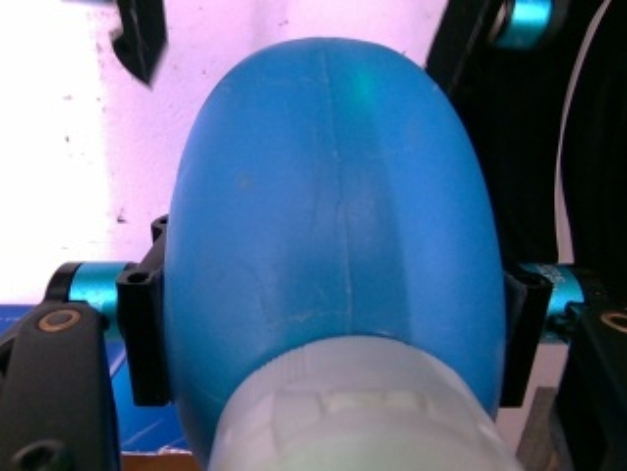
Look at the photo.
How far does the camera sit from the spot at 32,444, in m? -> about 0.047 m
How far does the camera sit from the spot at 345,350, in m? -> about 0.065 m
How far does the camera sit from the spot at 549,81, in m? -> about 0.365 m
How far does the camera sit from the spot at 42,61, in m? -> about 0.300 m
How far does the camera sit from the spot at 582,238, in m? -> about 0.400 m
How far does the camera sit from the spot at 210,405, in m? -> about 0.069 m
